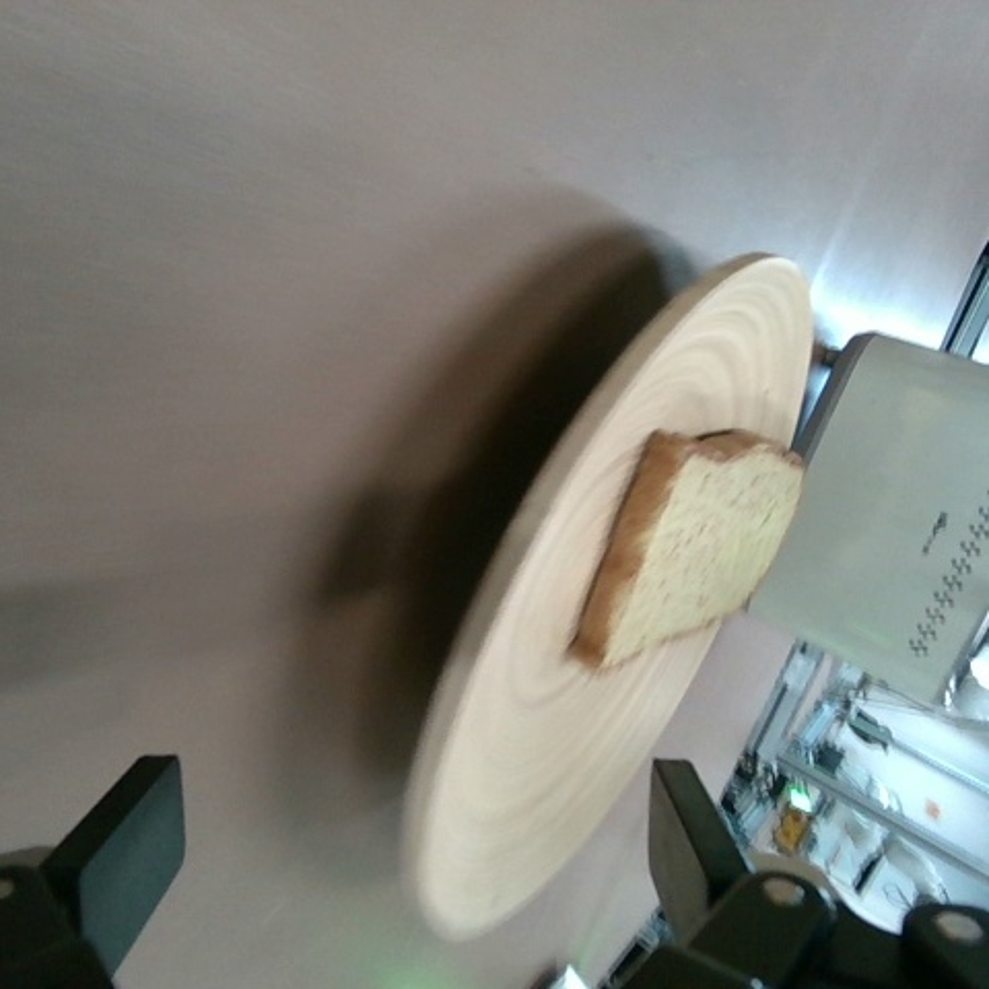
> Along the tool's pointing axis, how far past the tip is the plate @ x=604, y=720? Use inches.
9 in
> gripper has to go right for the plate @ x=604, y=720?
Yes
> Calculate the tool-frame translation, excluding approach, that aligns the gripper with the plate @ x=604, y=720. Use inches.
Right 3 in and down 3 in
